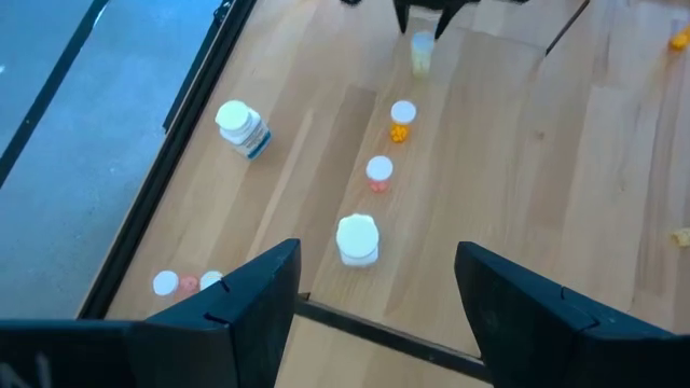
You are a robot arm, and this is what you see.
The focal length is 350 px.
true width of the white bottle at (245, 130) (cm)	5
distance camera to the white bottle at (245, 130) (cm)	43
